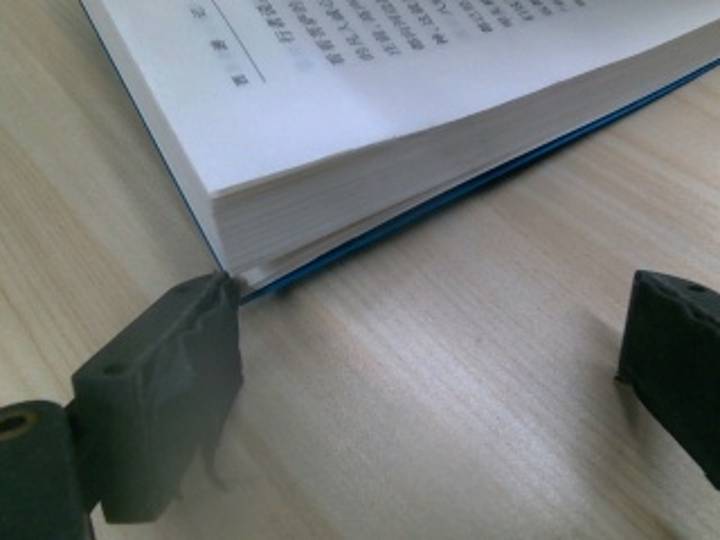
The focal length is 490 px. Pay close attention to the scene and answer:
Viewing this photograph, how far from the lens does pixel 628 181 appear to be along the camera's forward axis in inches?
4.85

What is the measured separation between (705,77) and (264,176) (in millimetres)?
136

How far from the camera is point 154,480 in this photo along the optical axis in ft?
0.206

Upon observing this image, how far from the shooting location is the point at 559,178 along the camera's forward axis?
0.125 meters

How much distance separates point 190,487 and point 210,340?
0.035 meters

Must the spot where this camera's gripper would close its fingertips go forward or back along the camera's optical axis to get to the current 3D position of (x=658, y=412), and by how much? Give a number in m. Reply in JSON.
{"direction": "back", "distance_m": 0.031}

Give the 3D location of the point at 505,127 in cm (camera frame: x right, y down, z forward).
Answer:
(3.6, -3.5, 11.8)

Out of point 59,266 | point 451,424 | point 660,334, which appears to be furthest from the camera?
point 59,266

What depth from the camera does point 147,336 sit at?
0.068 meters

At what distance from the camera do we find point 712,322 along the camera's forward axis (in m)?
0.066

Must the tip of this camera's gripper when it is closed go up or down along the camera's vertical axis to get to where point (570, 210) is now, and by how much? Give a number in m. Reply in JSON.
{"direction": "up", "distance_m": 0.021}

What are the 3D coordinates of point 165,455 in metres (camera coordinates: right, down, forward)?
(-0.025, 0.024, 0.065)

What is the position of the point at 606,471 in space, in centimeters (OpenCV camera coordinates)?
(4.7, 3.9, 9.1)

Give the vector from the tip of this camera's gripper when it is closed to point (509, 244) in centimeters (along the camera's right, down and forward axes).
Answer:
(2.1, -1.3, 0.4)

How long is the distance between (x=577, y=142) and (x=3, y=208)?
0.499ft

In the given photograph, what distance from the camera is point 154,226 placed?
12.4 cm

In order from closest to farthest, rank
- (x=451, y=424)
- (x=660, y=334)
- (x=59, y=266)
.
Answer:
(x=660, y=334)
(x=451, y=424)
(x=59, y=266)

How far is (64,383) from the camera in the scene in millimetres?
106

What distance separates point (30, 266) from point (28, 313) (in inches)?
0.51

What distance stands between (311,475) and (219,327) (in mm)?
35

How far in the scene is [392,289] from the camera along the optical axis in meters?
0.112

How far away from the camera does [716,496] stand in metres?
0.087

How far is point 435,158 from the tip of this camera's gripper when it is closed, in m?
0.032

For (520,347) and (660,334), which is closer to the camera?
(660,334)

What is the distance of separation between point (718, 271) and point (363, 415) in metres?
0.089

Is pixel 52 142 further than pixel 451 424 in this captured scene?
Yes

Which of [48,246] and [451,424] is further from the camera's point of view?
[48,246]
